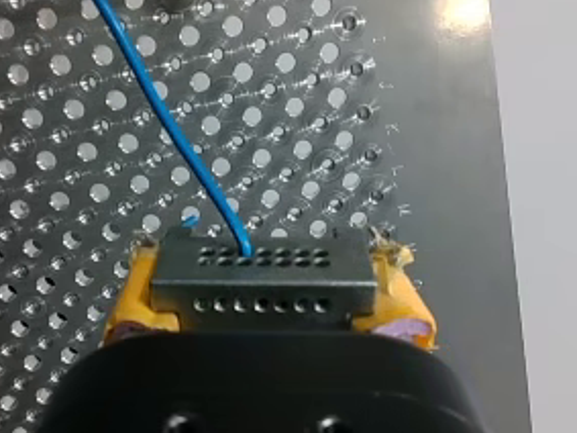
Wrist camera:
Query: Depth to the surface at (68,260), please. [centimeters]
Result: That's 30.2cm.
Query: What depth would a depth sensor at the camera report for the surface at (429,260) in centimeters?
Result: 30.9cm.
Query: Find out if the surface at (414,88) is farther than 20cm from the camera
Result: yes
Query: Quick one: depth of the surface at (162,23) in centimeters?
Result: Roughly 27.4cm from the viewpoint.
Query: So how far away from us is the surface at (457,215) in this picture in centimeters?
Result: That's 30.3cm.
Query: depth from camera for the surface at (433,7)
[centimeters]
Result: The camera is 27.7cm from the surface at (433,7).
